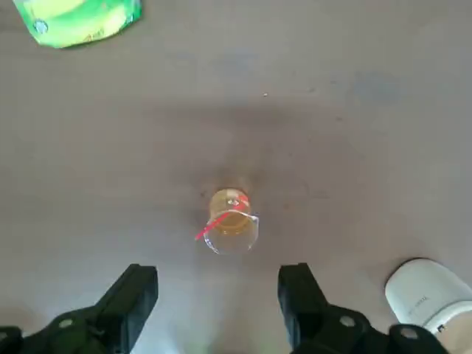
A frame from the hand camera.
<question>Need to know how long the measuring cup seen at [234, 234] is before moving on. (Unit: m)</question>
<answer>0.104</answer>
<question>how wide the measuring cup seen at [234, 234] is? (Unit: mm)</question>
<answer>73</answer>
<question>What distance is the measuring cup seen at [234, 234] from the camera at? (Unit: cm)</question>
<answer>47.5</answer>
